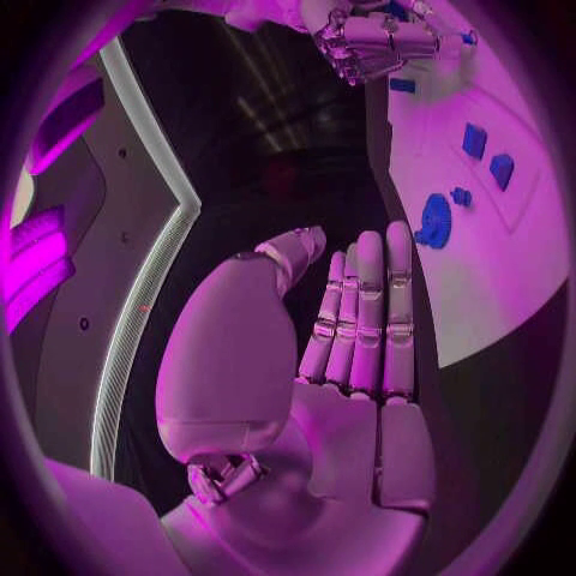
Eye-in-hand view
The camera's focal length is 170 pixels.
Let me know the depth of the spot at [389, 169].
About 29cm.

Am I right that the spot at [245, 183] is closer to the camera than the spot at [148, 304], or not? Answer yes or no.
No.

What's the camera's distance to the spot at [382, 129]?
About 27cm.

